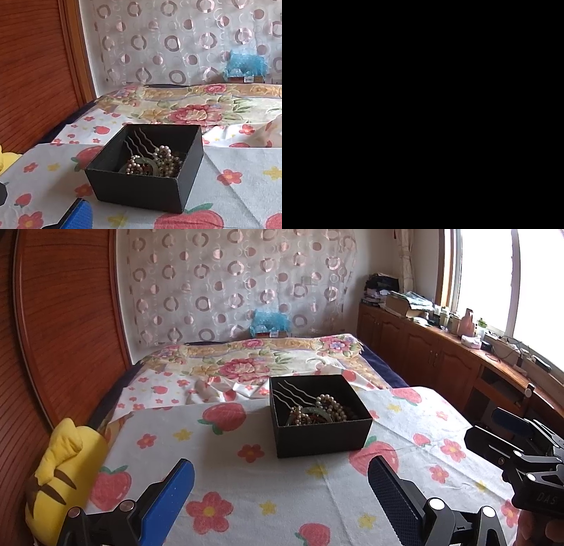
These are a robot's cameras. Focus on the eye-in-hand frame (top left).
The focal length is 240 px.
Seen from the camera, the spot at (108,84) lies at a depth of 8 ft.
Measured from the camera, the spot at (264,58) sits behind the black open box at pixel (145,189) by 5 ft.
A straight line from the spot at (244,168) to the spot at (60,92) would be 4 ft long.
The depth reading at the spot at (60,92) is 4 ft.
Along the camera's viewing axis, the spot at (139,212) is 1 ft out.
